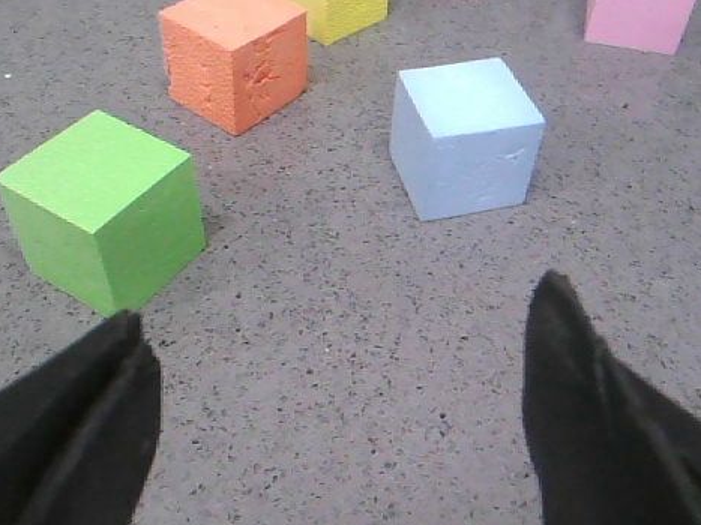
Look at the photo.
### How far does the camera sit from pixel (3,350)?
33.2 cm

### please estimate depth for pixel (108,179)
31.8 cm

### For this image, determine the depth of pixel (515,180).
38.5 cm

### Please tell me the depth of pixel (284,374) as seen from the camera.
32.8 cm

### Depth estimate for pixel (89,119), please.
34.5 cm

